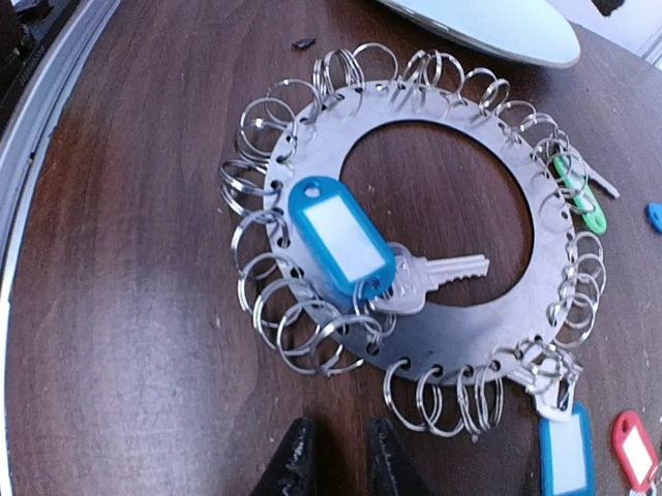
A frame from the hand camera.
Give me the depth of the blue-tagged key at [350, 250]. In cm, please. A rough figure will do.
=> 11 cm or so.
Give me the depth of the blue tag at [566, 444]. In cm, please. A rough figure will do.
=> 10 cm or so.
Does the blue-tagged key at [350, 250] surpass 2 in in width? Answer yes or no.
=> no
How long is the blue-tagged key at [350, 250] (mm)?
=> Estimated 49 mm.
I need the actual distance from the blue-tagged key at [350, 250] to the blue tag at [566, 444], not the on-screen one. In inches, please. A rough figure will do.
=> Roughly 4 in.
